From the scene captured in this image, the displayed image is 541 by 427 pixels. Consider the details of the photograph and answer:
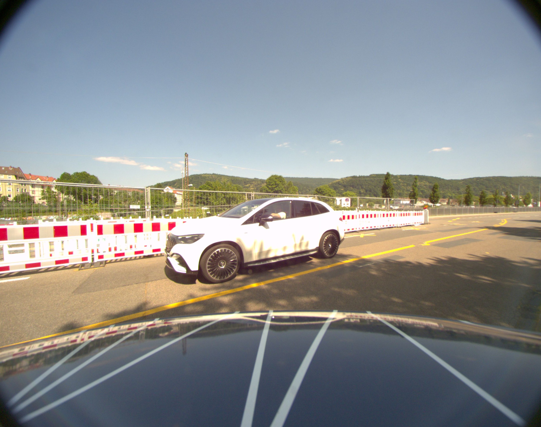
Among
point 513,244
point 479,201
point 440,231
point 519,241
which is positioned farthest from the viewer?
point 479,201

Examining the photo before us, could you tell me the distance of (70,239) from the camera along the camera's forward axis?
164 inches

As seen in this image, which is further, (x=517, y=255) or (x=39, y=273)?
(x=517, y=255)

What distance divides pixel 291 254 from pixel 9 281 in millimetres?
5933

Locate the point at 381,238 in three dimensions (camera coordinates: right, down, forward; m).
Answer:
(5.37, 1.10, 9.26)

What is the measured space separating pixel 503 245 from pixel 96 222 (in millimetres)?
29691

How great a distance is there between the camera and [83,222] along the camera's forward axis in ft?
63.7

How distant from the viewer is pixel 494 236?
32.0ft

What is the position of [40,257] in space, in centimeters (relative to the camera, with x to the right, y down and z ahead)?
(-696, 127, 572)

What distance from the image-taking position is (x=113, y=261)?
4.63 metres

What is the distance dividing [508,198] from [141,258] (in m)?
77.1

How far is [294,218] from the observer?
4994 millimetres

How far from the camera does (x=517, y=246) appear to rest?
759 cm

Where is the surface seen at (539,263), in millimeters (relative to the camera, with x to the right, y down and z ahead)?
(7621, 1375, 5413)

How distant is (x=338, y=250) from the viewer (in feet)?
17.6

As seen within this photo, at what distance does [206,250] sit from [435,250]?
7.80 metres

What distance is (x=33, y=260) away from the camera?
557 cm

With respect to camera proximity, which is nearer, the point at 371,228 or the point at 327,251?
the point at 327,251

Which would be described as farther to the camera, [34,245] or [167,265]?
[34,245]

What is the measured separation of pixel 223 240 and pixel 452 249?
333 inches

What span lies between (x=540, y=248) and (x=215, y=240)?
1205cm

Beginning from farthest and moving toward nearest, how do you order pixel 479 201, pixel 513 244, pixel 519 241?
pixel 479 201 > pixel 519 241 > pixel 513 244

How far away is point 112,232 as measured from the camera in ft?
15.1
